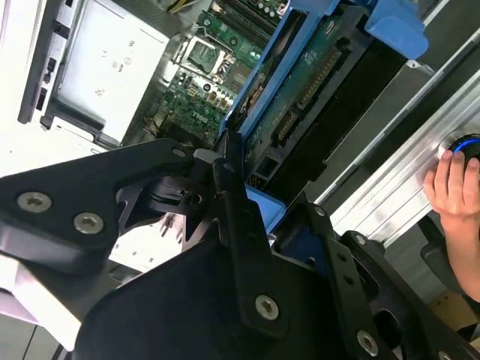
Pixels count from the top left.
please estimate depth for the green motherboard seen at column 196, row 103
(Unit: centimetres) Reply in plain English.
As far as I can tell, the green motherboard seen at column 196, row 103 is 44.9 cm from the camera.
